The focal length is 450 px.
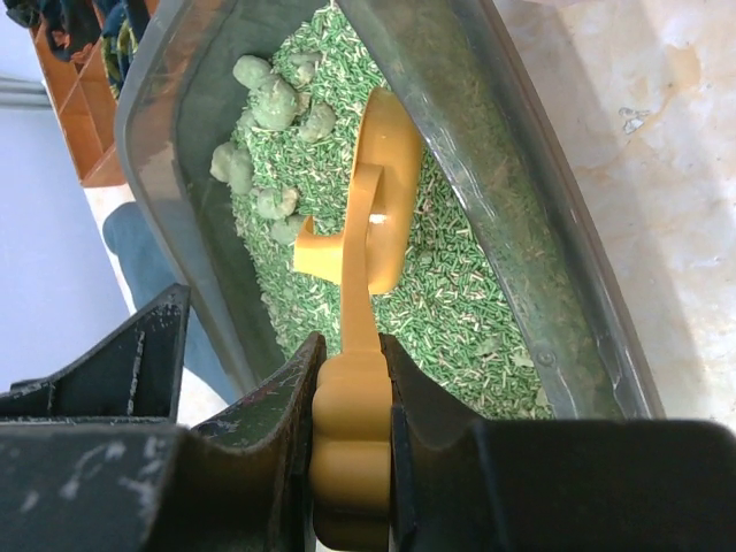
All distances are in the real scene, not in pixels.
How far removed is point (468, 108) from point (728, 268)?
0.448 ft

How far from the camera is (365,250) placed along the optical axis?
152 millimetres

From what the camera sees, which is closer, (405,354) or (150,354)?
(405,354)

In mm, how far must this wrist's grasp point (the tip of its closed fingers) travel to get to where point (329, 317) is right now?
173

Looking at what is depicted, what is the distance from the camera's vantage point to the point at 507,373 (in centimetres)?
25.6

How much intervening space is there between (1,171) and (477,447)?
82.4 centimetres

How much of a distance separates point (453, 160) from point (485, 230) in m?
0.03

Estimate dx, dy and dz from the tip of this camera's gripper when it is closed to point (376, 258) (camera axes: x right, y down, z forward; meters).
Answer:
(0.007, -0.029, 0.040)

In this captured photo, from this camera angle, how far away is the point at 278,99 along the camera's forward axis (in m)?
0.28

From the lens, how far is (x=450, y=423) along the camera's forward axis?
0.250ft

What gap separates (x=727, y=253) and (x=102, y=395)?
0.31m

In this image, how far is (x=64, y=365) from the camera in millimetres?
622

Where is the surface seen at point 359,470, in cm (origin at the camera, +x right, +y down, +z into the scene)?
(-0.2, 3.7, 8.8)

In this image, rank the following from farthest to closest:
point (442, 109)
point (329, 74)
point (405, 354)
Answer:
point (329, 74), point (442, 109), point (405, 354)

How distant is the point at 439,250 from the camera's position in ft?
0.83

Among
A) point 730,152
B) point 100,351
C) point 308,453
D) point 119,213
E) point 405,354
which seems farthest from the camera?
point 119,213

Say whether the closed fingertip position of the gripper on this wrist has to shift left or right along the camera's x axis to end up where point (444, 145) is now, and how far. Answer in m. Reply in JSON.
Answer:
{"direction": "right", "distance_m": 0.032}

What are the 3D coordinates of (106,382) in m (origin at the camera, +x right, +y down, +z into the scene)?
(-0.141, 0.055, 0.241)

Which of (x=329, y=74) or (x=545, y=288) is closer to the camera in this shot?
(x=545, y=288)

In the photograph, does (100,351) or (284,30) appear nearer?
(100,351)

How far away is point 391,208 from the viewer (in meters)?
0.19

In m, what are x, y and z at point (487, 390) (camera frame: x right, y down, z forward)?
(0.070, 0.065, 0.265)

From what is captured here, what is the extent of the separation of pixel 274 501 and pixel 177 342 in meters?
0.22

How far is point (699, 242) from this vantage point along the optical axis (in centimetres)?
20.0

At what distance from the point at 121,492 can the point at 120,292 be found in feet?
2.50

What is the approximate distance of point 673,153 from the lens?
7.81 inches

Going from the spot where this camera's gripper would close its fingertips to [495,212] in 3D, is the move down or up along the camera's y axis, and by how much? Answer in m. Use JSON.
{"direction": "up", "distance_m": 0.045}
